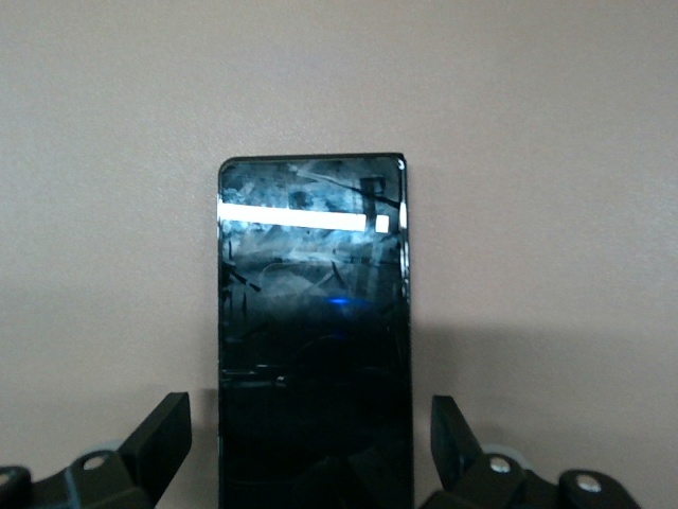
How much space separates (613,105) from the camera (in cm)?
16.5

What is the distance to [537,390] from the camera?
16.1cm

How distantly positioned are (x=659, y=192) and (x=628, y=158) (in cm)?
1.8

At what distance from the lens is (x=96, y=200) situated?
165 mm

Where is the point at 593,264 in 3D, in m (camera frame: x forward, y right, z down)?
(0.163, 0.101, 0.003)

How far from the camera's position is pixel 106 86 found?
16.7 centimetres

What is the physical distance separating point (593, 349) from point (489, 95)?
11.0 cm

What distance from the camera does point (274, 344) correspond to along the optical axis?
151 millimetres

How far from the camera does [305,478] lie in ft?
0.49

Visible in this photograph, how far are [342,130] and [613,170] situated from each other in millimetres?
111

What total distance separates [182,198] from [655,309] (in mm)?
194

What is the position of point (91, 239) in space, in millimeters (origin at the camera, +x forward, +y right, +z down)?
(165, -101, -7)

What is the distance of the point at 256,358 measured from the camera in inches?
5.94

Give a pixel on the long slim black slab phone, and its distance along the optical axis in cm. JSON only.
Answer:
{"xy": [314, 339], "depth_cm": 15.1}

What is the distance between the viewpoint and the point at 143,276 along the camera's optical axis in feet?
0.54
